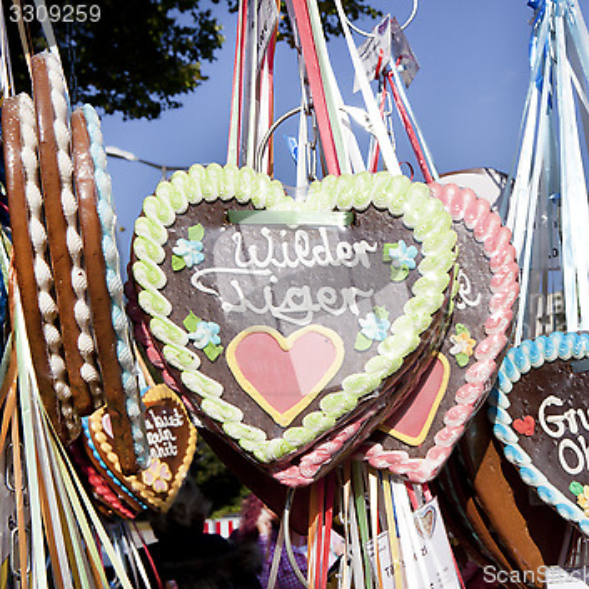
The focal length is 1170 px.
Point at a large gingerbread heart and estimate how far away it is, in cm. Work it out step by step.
Position in the image: (291, 299)
Opposite edges: (144, 312), (448, 282)
Size in pixels = sqrt((448 - 144)**2 + (312 - 282)**2) = 305 px
Actual size ~ 20.0 cm
Distance from the camera = focal length * actual size / size in pixels = 1170 * 20.0 / 305 = 76.7 cm
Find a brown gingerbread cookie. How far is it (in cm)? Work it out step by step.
Position in the image: (99, 292)
Opposite edges: (75, 112), (125, 473)
Size in pixels = sqrt((125 - 75)**2 + (473 - 112)**2) = 364 px
Actual size ~ 20.9 cm
Distance from the camera = focal length * actual size / size in pixels = 1170 * 20.9 / 364 = 67.2 cm
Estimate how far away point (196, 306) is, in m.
0.757
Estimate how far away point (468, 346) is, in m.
0.835
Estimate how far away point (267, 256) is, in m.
0.772
